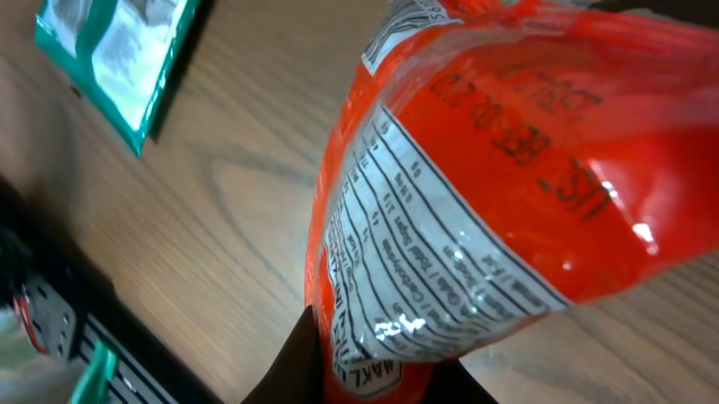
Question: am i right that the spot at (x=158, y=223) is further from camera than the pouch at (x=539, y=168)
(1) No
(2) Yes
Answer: 2

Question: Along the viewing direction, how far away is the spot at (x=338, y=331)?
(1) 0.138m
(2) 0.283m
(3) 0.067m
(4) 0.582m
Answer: 3

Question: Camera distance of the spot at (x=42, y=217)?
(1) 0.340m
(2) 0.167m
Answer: 1

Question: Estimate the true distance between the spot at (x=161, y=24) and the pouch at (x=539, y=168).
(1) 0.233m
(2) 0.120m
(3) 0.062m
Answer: 1

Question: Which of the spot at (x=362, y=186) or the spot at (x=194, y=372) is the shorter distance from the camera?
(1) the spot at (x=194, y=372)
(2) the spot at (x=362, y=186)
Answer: 2

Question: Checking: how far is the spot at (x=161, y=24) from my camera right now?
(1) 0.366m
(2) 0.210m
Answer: 2

